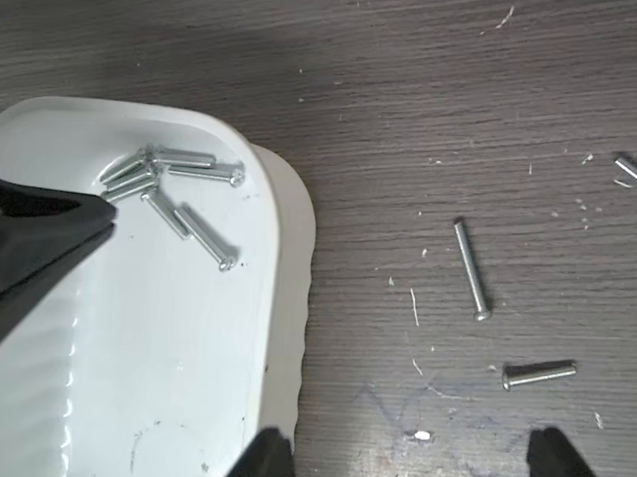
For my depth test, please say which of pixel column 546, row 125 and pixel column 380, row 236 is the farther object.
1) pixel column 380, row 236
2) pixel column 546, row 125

1

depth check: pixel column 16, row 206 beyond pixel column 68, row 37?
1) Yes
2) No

2

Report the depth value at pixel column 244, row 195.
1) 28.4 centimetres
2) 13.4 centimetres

1

